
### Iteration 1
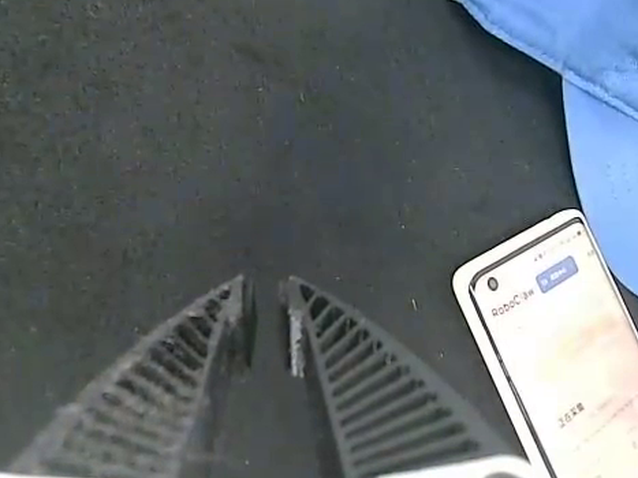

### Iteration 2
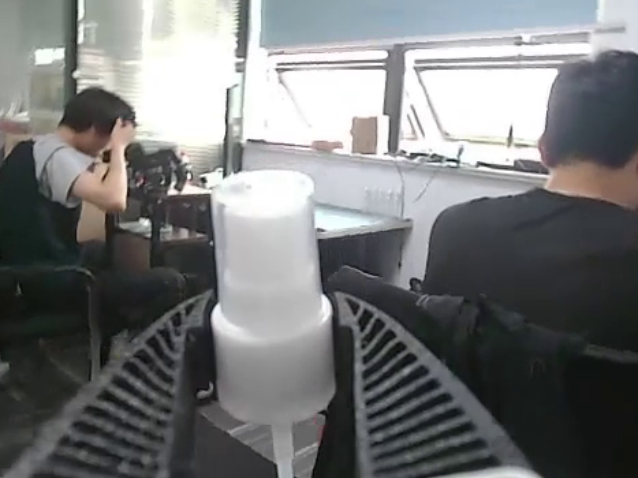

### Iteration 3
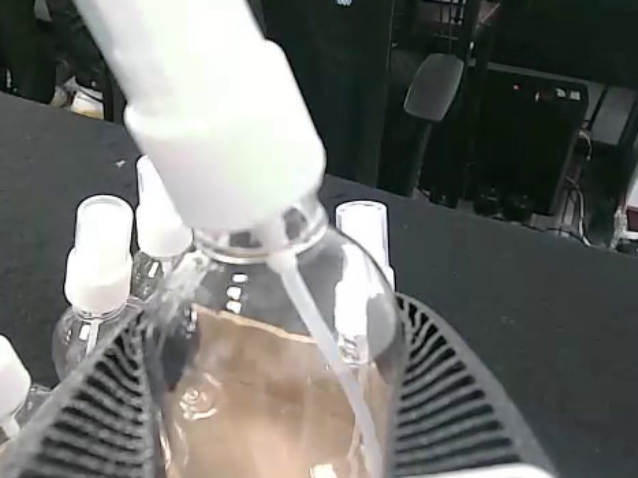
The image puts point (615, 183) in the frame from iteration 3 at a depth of 66 in.
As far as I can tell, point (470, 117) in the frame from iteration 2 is 105 in from the camera.
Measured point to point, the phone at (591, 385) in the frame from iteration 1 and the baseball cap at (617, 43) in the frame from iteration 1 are 5 in apart.
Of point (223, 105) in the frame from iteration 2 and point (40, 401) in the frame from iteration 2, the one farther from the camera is point (223, 105) in the frame from iteration 2.
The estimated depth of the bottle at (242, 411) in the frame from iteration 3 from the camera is 4 in.
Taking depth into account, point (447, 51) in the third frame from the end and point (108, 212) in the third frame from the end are 6 in apart.
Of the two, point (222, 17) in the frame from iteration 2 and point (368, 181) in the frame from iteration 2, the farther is point (222, 17) in the frame from iteration 2.
